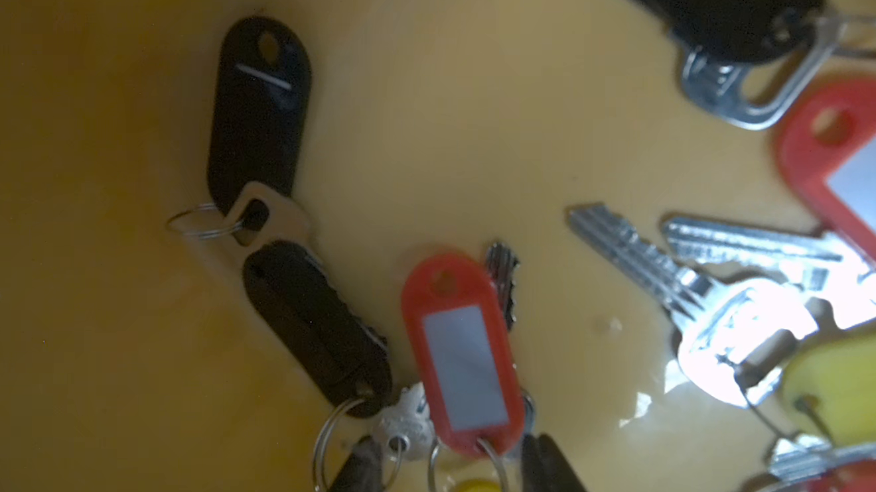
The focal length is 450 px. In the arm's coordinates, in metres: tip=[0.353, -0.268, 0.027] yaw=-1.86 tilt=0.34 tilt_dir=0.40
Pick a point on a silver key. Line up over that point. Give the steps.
Silver key: at (821, 266)
Going straight down, the gripper lands at: (461, 422)
Gap right in the picture ~ 0.071 m
Gap up in the picture ~ 0.039 m
Picture right, in the arm's axes = (cos(yaw), sin(yaw)) = (cos(-1.86), sin(-1.86)) = (-0.285, -0.958)
Picture up, in the arm's axes = (-sin(yaw), cos(yaw)) = (0.958, -0.285)
Move = gap right * picture right + gap up * picture up = 0.071 * (-0.285, -0.958) + 0.039 * (0.958, -0.285) = (0.017, -0.079) m
Goal = tip + move = (0.353, -0.268) + (0.017, -0.079) = (0.370, -0.347) m
Length of the move = sqrt(0.017**2 + (-0.079)**2) = 0.081 m
Lined up before the move (within 0.02 m)? 0.081 >= 0.02, so no
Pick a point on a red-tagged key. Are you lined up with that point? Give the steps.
Red-tagged key: at (454, 318)
Going straight down, the gripper lands at: (461, 422)
Gap right in the picture ~ -0.002 m
Gap up in the picture ~ 0.024 m
Picture right, in the arm's axes = (cos(yaw), sin(yaw)) = (cos(-1.86), sin(-1.86)) = (-0.285, -0.958)
Picture up, in the arm's axes = (-sin(yaw), cos(yaw)) = (0.958, -0.285)
Move = gap right * picture right + gap up * picture up = -0.002 * (-0.285, -0.958) + 0.024 * (0.958, -0.285) = (0.024, -0.005) m
Goal = tip + move = (0.353, -0.268) + (0.024, -0.005) = (0.377, -0.273) m
Length of the move = sqrt(0.024**2 + (-0.005)**2) = 0.025 m
Lined up (within 0.02 m)? 0.025 >= 0.02, so no
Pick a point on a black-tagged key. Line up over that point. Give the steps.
Black-tagged key: at (339, 349)
Going straight down, the gripper lands at: (461, 422)
Gap right in the picture ~ -0.030 m
Gap up in the picture ~ 0.015 m
Picture right, in the arm's axes = (cos(yaw), sin(yaw)) = (cos(-1.86), sin(-1.86)) = (-0.285, -0.958)
Picture up, in the arm's axes = (-sin(yaw), cos(yaw)) = (0.958, -0.285)
Move = gap right * picture right + gap up * picture up = -0.030 * (-0.285, -0.958) + 0.015 * (0.958, -0.285) = (0.023, 0.024) m
Goal = tip + move = (0.353, -0.268) + (0.023, 0.024) = (0.376, -0.244) m
Length of the move = sqrt(0.023**2 + 0.024**2) = 0.033 m
Lined up before the move (within 0.02 m)? 0.033 >= 0.02, so no
